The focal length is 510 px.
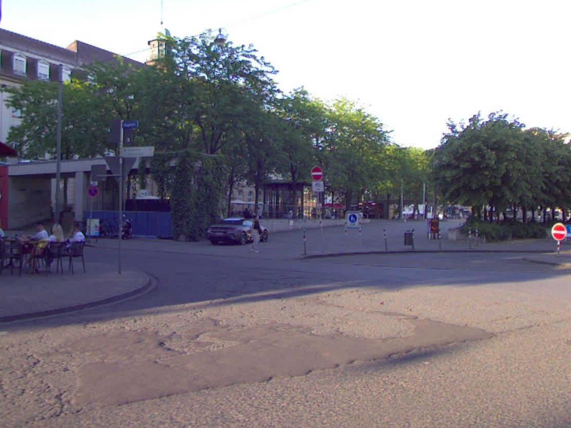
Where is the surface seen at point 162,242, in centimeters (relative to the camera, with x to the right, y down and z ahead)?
(-622, 138, 2500)

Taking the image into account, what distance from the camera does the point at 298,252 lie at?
19.9 m

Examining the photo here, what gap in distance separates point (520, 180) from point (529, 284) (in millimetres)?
21587

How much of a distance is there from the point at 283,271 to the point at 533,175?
1034 inches

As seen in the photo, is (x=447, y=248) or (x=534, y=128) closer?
(x=447, y=248)

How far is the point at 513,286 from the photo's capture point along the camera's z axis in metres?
11.2

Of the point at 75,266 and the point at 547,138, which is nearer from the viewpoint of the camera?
the point at 75,266

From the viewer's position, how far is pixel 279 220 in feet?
127

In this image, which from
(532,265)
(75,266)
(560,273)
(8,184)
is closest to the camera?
(75,266)

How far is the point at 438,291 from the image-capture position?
981 centimetres

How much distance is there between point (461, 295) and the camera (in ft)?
31.1

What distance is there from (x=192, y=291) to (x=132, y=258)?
23.4 feet

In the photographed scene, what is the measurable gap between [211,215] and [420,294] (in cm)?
2265

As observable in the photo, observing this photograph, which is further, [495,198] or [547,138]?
[547,138]

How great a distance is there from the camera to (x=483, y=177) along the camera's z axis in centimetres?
3001

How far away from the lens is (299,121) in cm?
4406

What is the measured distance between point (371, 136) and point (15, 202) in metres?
37.0

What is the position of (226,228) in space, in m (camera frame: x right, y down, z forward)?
(-3.11, 0.71, 26.22)

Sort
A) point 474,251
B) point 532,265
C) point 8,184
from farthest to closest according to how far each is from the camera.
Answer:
1. point 8,184
2. point 474,251
3. point 532,265

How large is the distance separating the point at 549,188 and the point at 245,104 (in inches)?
902

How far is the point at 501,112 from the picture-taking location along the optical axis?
32926 millimetres

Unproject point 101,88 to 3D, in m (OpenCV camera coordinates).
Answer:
(-16.19, -10.62, 42.92)

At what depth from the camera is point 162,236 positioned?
28223 millimetres
